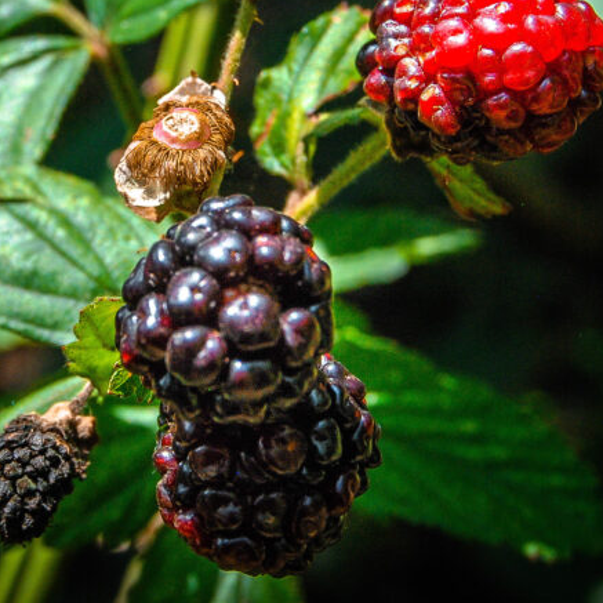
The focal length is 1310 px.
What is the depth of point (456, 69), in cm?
10.7
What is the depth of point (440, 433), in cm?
13.9
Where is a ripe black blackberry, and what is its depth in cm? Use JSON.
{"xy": [228, 313], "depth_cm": 9.7}
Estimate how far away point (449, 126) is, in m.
0.11
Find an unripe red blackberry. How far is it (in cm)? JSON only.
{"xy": [483, 62], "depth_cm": 10.6}
